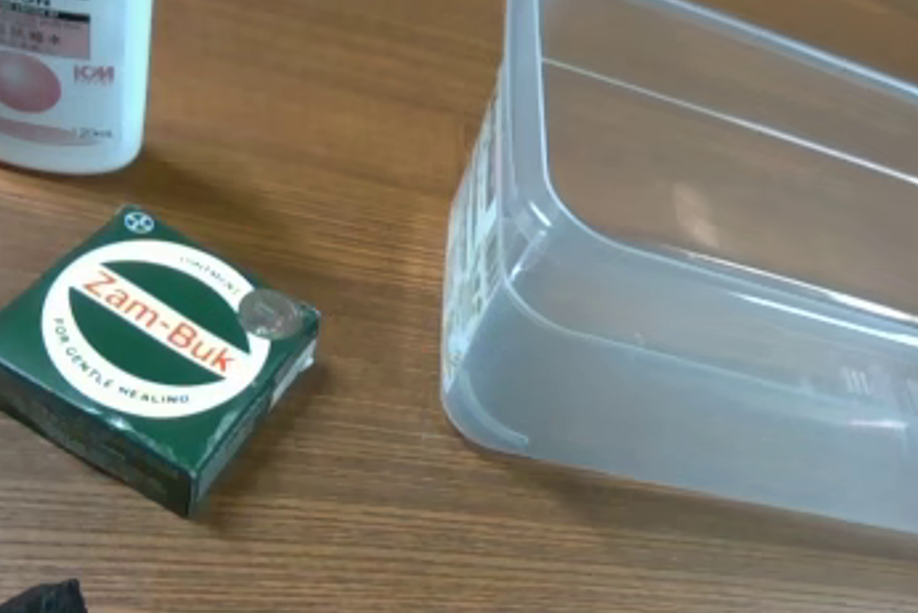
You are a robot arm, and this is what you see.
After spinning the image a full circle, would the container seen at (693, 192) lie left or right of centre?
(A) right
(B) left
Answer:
A
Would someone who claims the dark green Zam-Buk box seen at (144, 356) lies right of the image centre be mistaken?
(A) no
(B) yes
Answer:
B
